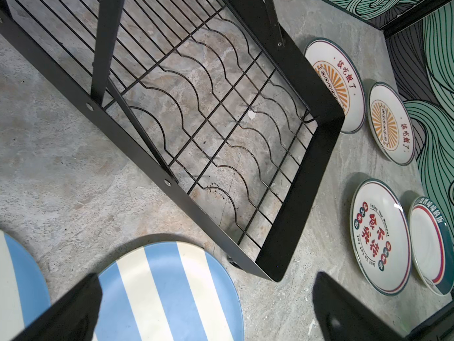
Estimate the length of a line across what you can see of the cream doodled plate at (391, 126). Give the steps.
True size ≈ 19.5 cm
Edges: (373, 86), (407, 164)
Size in the image = √((407 − 373)² + (164 − 86)²) = 85 px
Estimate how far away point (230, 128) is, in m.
0.323
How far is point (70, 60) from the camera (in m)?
0.247
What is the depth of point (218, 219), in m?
0.294
